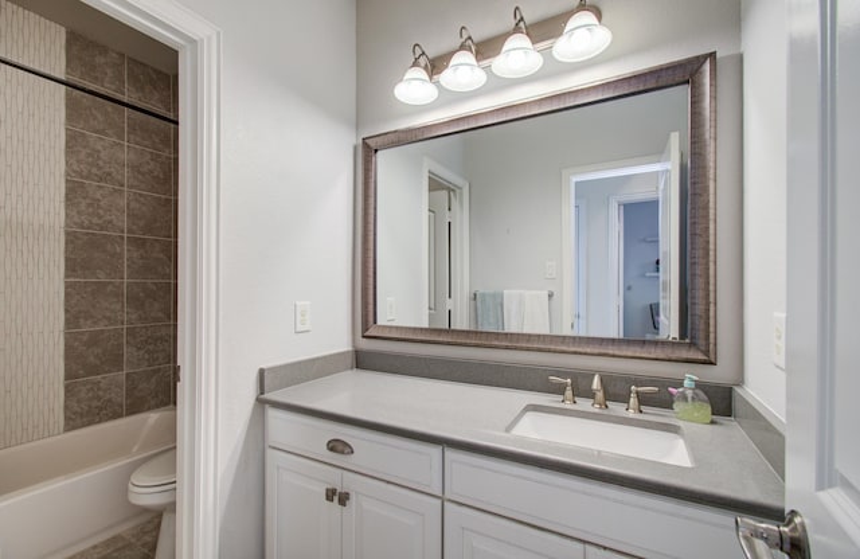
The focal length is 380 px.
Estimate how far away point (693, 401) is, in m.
1.106
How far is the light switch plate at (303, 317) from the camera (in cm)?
157.6
